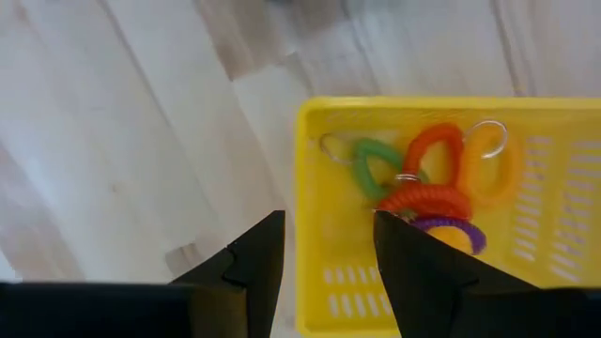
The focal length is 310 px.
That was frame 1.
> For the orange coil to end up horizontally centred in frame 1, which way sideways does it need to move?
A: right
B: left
B
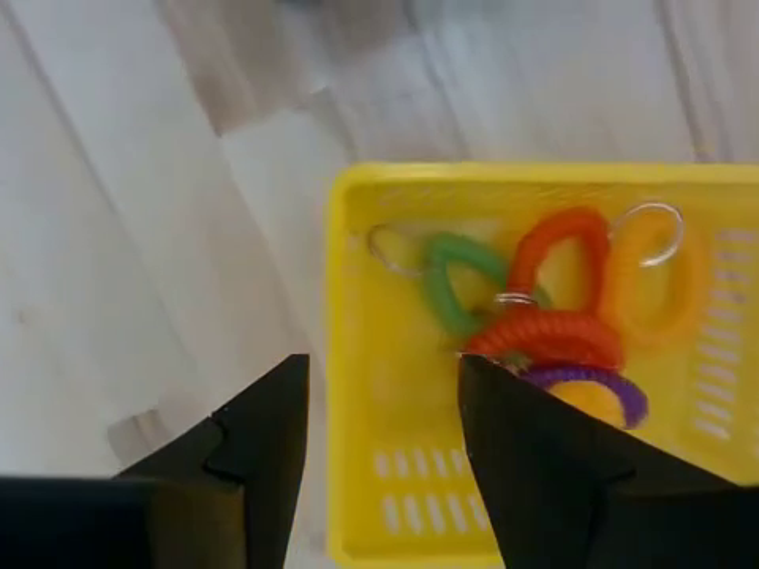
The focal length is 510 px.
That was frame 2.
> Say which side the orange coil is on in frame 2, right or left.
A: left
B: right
B
